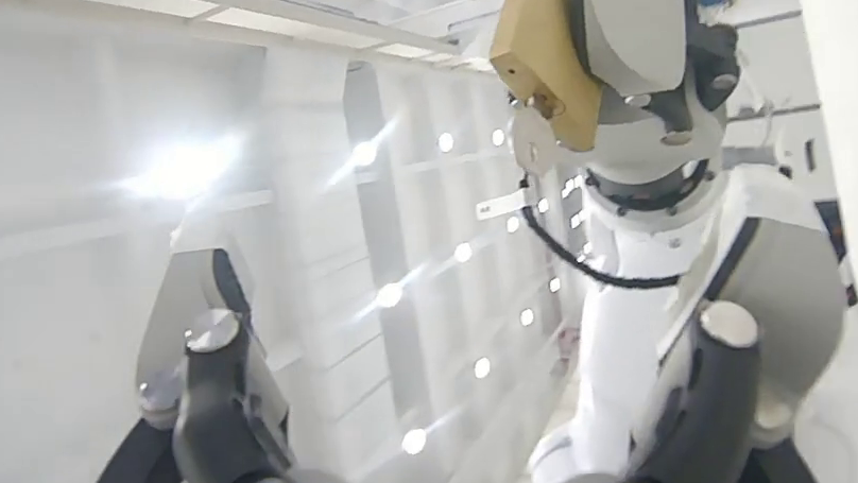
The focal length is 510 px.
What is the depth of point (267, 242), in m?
3.727
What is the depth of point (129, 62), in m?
3.057
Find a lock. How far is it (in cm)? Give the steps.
Pixel: (546, 55)
Opposite edges: (501, 79), (576, 50)
Size in pixels = √((576 − 501)² + (79 − 50)²) = 80 px
Physical size ≈ 2.4 cm
Depth = focal length × physical size / size in pixels = 510 × 2.4 / 80 = 15.3 cm
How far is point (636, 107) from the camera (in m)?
0.188
